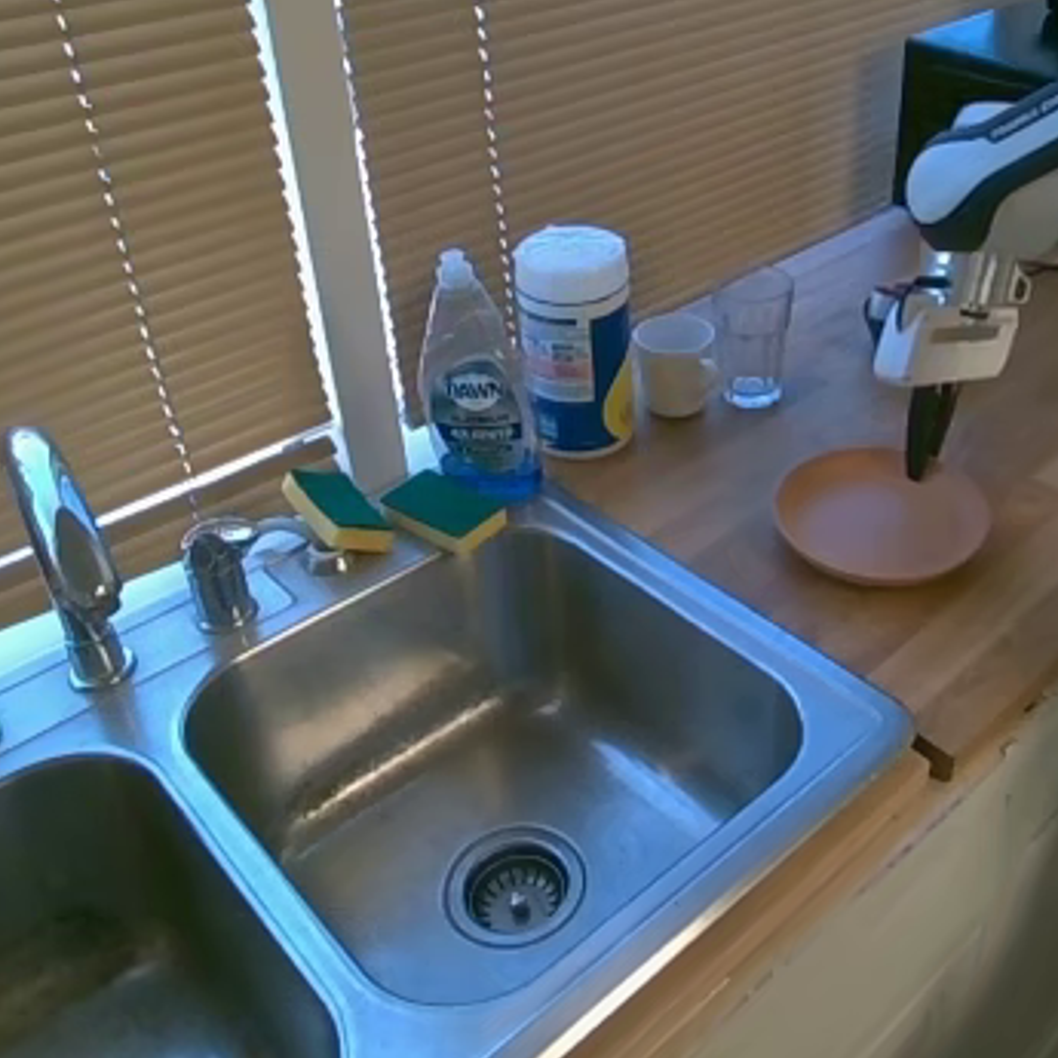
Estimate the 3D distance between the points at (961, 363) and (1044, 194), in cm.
21.1
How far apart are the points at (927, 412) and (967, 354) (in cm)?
6.6
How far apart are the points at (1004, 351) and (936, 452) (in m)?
0.124
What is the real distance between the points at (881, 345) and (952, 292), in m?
0.082
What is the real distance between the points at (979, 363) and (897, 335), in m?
0.140
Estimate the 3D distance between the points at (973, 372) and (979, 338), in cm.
3.3
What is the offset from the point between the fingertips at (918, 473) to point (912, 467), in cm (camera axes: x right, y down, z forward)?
-0.8, -0.7, -1.1
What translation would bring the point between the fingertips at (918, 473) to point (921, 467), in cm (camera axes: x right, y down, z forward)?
-0.1, -0.7, -1.8
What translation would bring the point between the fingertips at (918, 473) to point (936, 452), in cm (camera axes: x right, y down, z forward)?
1.6, -2.1, -0.7
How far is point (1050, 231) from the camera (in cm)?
98.8
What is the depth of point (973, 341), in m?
1.144
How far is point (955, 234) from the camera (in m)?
0.965
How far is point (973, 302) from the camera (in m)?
1.091
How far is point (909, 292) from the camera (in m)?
1.062
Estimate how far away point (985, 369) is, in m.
1.178
